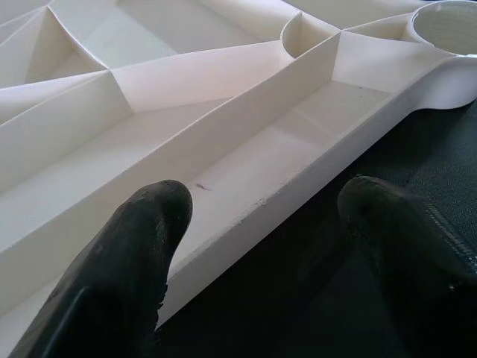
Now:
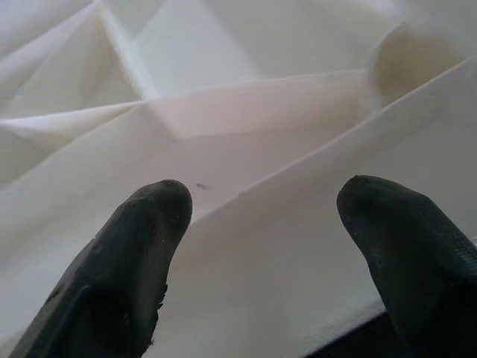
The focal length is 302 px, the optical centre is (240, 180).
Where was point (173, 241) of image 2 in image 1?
on the gripper
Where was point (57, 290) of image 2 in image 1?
on the gripper
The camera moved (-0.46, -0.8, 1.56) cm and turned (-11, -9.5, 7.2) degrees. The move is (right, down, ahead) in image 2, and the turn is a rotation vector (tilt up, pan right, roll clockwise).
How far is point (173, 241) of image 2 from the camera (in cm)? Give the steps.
Match in image 1: it moves with the camera, so can't triangulate
Depth ≈ 8.8 cm
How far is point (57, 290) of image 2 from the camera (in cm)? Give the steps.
Match in image 1: it moves with the camera, so can't triangulate
Depth ≈ 5.9 cm
